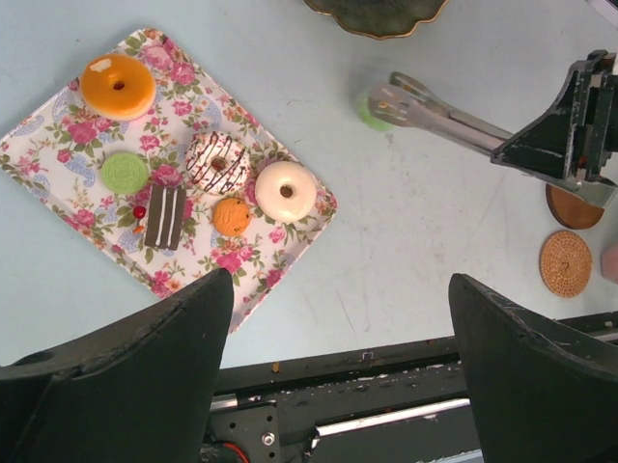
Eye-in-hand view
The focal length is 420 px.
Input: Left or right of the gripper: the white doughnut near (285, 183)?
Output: left
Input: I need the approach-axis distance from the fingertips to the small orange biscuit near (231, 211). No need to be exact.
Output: approximately 9 inches
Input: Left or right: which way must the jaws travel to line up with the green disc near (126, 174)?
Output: left
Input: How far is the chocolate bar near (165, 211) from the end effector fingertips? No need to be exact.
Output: approximately 13 inches
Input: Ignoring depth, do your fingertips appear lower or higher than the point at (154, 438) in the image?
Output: higher
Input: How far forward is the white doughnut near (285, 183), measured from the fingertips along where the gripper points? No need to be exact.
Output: approximately 10 inches
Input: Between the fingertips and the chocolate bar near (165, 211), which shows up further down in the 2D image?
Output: the fingertips
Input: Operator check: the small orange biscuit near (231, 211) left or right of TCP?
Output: left
